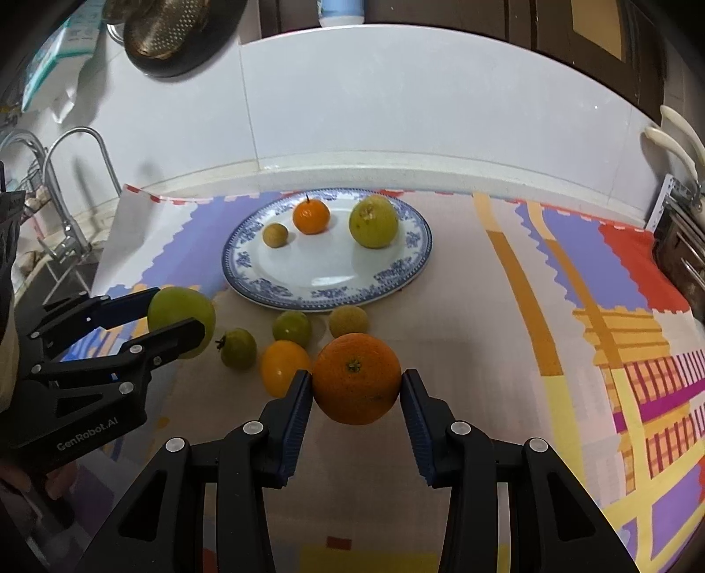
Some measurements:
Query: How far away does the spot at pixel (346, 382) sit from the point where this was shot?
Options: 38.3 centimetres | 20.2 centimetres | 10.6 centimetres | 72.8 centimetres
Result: 10.6 centimetres
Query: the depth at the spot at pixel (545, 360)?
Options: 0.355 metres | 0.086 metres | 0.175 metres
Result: 0.175 metres
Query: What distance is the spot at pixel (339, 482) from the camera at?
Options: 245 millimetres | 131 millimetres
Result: 131 millimetres
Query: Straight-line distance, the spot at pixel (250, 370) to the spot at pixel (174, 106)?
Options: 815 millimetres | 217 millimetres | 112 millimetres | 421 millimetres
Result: 421 millimetres
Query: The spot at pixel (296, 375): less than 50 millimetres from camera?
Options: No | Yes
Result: No
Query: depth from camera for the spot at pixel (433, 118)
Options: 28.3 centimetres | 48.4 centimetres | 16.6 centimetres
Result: 28.3 centimetres
